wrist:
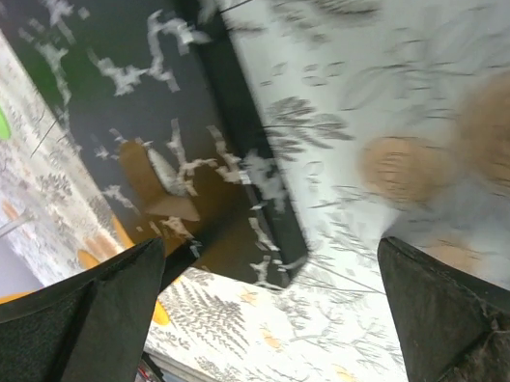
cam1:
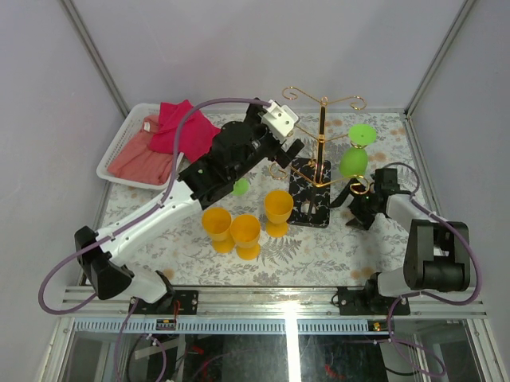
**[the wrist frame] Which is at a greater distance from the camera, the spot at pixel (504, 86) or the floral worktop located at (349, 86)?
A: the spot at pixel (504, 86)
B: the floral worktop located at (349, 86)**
B

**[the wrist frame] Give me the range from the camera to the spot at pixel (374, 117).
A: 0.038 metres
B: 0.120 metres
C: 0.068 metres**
B

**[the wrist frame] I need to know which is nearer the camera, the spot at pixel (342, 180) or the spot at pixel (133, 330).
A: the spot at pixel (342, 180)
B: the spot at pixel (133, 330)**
B

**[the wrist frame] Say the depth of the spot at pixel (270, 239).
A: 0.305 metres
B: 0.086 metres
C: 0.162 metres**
C

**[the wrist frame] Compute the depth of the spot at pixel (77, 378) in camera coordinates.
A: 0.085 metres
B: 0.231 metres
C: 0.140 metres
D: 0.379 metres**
A

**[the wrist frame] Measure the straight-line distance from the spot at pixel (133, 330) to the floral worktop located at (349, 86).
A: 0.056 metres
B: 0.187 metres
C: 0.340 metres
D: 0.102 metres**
D

